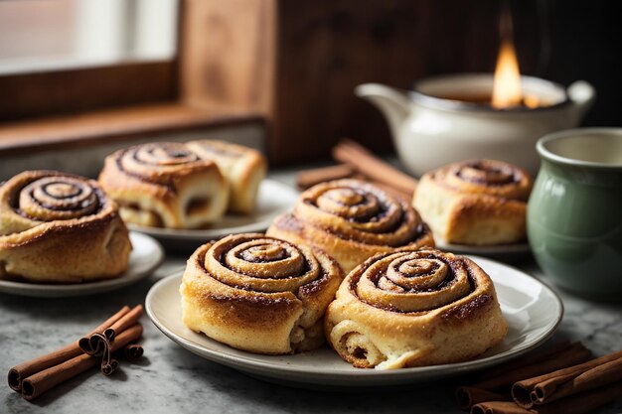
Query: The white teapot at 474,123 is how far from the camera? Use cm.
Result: 107.4 centimeters.
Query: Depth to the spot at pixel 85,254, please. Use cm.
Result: 86.9 centimeters.
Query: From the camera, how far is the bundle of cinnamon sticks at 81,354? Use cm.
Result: 79.9 centimeters.
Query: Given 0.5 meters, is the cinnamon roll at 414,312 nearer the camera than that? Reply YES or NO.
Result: NO.
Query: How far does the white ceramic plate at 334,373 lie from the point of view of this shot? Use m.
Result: 0.741 meters.
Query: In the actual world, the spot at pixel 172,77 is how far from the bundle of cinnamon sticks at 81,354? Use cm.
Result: 51.7 centimeters.
